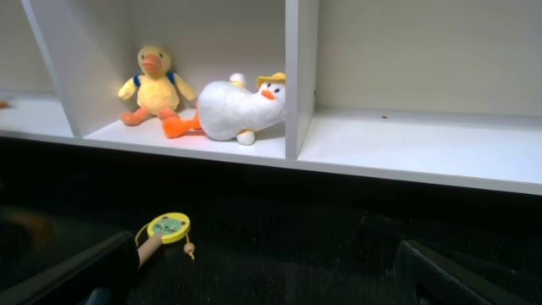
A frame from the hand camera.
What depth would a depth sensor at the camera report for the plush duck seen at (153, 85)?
0.439 m.

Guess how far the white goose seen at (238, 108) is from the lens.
0.339 m.

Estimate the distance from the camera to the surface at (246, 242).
0.328 m.

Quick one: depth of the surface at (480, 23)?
0.383 m.

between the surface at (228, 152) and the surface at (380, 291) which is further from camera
The surface at (228, 152).

